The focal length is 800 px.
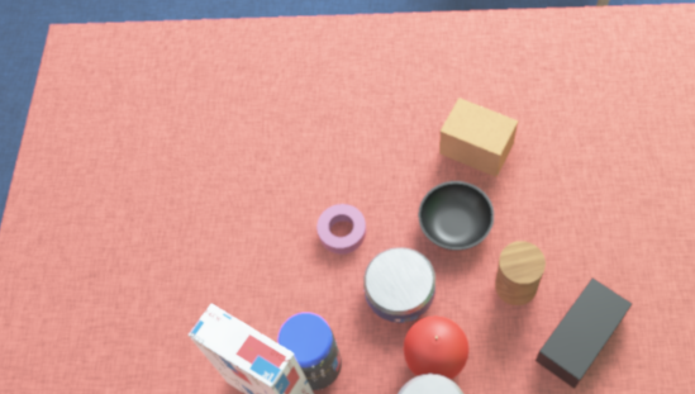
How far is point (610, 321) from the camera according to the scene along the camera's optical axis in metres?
0.882

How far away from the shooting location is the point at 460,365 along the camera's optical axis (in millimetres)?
866

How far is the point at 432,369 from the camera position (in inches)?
33.79

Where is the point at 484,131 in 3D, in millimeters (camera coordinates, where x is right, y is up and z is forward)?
(171, 82, 993)

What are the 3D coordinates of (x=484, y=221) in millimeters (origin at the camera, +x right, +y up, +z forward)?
(169, -30, 985)

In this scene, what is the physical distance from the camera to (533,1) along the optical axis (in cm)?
209.9

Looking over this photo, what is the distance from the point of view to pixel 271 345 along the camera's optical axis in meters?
0.765

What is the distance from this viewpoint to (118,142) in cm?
109.9

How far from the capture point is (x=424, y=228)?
0.978 meters

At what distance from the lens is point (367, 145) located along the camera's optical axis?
1.063 metres

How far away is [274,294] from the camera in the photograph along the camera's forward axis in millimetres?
975

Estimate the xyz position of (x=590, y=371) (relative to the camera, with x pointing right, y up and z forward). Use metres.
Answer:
(0.276, -0.198, 0.896)

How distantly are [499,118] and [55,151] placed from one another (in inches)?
23.38

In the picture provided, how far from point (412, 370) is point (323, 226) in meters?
0.216
